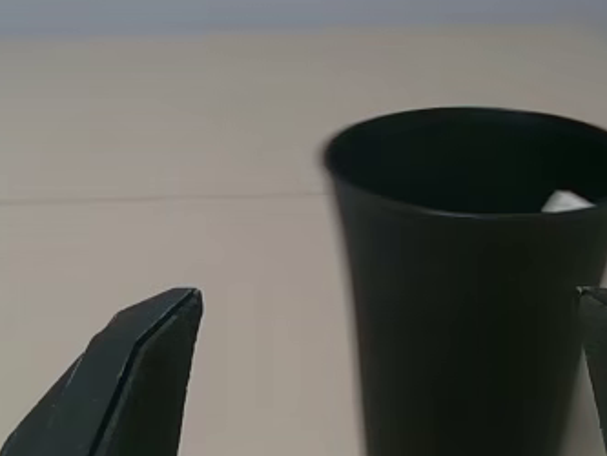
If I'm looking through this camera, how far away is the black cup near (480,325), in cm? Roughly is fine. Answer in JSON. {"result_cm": 17}
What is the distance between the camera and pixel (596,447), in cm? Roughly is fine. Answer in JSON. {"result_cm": 25}
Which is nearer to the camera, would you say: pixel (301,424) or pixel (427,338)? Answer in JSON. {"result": "pixel (427,338)"}
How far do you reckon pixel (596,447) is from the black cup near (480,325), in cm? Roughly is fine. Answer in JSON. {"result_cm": 11}
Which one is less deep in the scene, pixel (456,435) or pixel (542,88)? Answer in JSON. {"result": "pixel (456,435)"}
